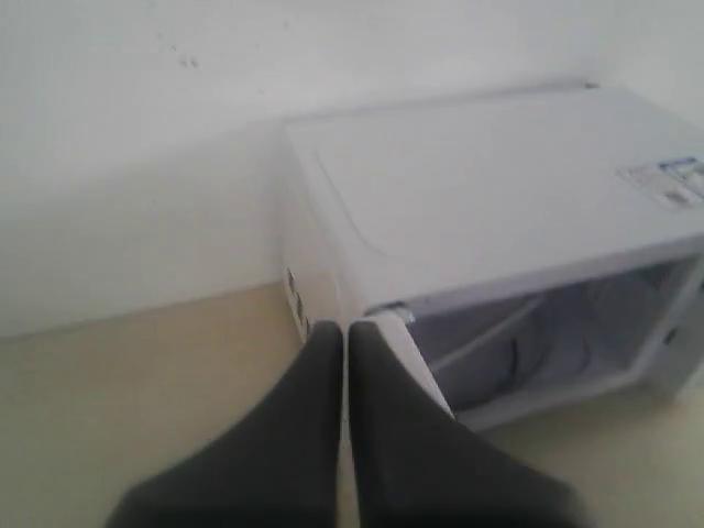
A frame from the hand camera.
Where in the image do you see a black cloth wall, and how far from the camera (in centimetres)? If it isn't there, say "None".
None
